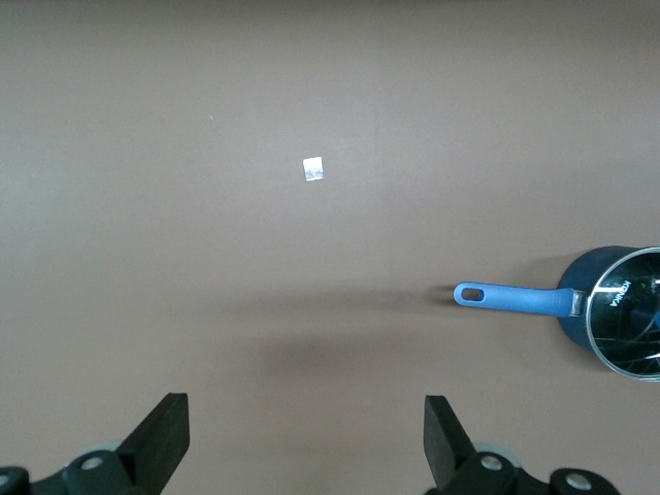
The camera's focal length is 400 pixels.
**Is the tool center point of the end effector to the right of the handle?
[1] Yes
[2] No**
2

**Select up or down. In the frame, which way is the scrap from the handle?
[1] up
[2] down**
1

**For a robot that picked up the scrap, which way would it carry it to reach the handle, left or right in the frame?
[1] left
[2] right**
2

